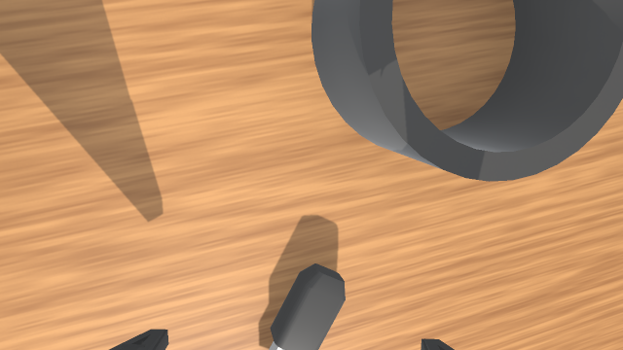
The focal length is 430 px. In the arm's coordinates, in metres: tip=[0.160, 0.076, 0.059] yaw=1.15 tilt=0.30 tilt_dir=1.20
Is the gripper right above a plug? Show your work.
Plug: at (309, 309)
Spot straight below the gripper: (275, 290)
Error right in the image ≈ 0.011 m
Error up in the image ≈ -0.002 m
Image right, in the arm's axes = (cos(yaw), sin(yaw)) = (cos(1.15), sin(1.15)) = (0.408, 0.913)
Image up, in the arm's axes = (-sin(yaw), cos(yaw)) = (-0.913, 0.408)
Move = error right × image right + error up × image up = 0.011 × (0.408, 0.913) + (-0.002) × (-0.913, 0.408) = (0.006, 0.009) m
New position = tip + move = (0.160, 0.076) + (0.006, 0.009) = (0.166, 0.085) m
Length of the move = √(0.006² + 0.009²) = 0.011 m
Lined up (within 0.02 m)? 0.011 < 0.02, so yes
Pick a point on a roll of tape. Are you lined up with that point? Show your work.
Roll of tape: at (521, 114)
Spot straight below the gripper: (275, 290)
Error right in the image ≈ 0.086 m
Error up in the image ≈ 0.070 m
Image right, in the arm's axes = (cos(yaw), sin(yaw)) = (cos(1.15), sin(1.15)) = (0.408, 0.913)
Image up, in the arm's axes = (-sin(yaw), cos(yaw)) = (-0.913, 0.408)
Move = error right × image right + error up × image up = 0.086 × (0.408, 0.913) + 0.070 × (-0.913, 0.408) = (-0.029, 0.107) m
New position = tip + move = (0.160, 0.076) + (-0.029, 0.107) = (0.131, 0.183) m
Length of the move = √((-0.029)² + 0.107²) = 0.111 m
Lined up (within 0.02 m)? 0.111 ≥ 0.02, so no
